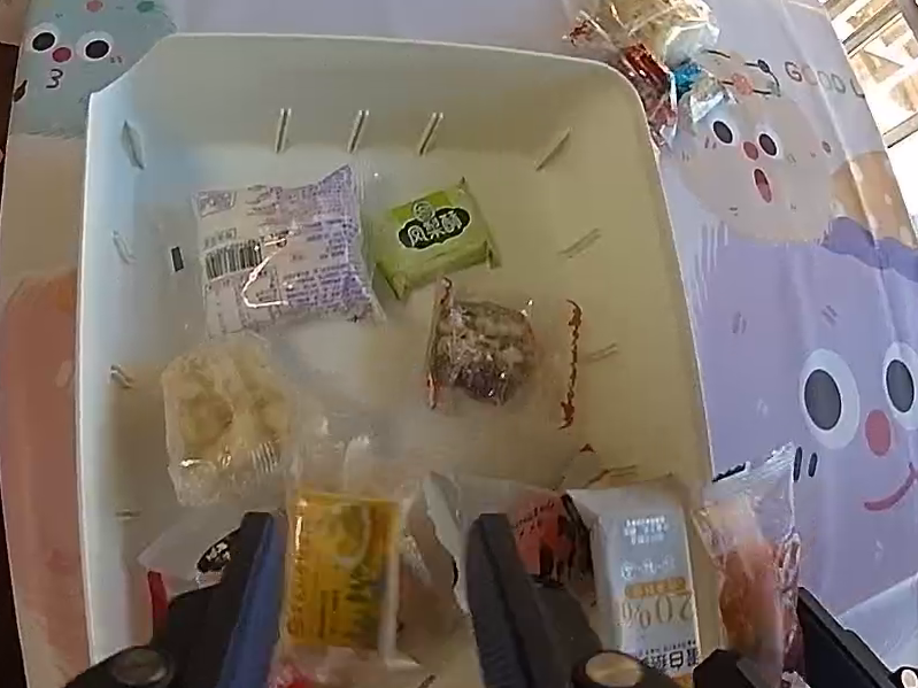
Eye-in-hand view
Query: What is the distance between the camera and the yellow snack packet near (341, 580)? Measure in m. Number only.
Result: 0.130
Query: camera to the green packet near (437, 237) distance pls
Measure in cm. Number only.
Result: 34.0
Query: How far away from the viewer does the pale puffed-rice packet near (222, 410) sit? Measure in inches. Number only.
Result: 10.4
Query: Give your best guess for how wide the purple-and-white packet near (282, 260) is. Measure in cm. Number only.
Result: 7.1
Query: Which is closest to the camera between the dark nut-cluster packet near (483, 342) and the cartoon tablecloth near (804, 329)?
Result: dark nut-cluster packet
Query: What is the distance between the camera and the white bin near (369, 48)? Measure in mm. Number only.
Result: 282
